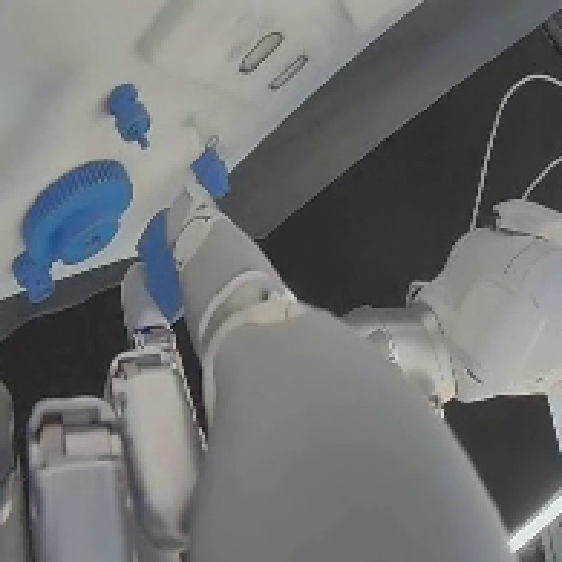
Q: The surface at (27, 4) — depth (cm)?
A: Estimated at 8.4 cm.
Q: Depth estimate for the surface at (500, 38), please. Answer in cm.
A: Its depth is about 46.3 cm.
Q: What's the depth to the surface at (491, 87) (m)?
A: Approximately 0.608 m.
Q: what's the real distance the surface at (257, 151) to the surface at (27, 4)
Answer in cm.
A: ~24.8 cm
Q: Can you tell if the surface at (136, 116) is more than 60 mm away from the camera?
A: Yep.
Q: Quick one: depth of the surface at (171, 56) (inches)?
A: The depth is 5.5 in.
